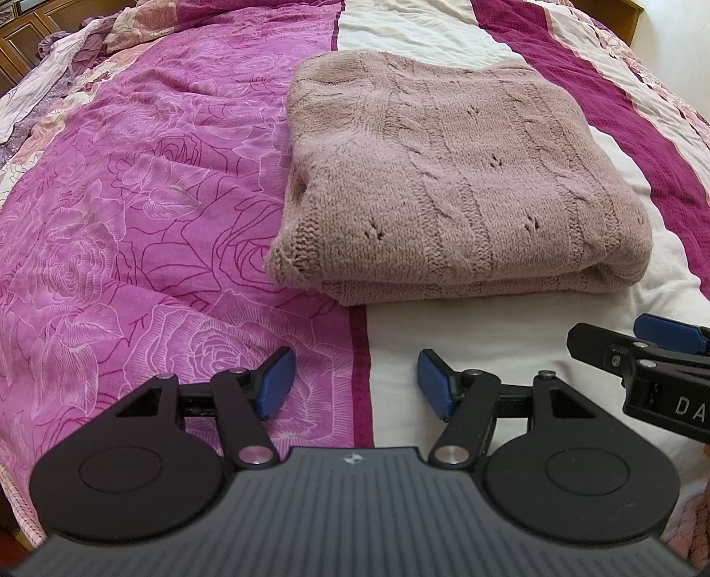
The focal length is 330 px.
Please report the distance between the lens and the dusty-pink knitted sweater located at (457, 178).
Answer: Approximately 0.153 m.
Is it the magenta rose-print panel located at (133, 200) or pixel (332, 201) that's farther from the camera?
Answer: The magenta rose-print panel located at (133, 200).
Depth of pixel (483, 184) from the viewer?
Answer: Approximately 0.151 m.
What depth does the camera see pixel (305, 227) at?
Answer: Approximately 0.128 m.
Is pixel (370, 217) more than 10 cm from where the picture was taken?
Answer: Yes.
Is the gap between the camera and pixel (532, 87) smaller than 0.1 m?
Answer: No.
